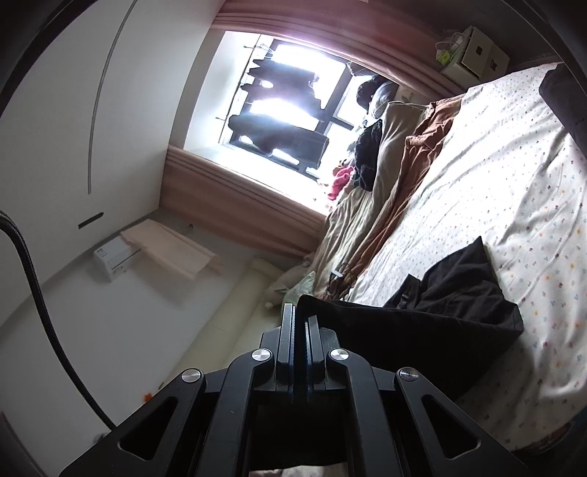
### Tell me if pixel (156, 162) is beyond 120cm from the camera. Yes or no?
yes

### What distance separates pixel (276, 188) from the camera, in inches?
about 73.5in

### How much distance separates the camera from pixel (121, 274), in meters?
about 1.511m

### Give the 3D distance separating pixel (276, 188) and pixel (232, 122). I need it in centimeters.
about 96.6cm

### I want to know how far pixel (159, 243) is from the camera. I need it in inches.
about 66.9in

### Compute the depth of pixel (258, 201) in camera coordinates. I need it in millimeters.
about 1844mm

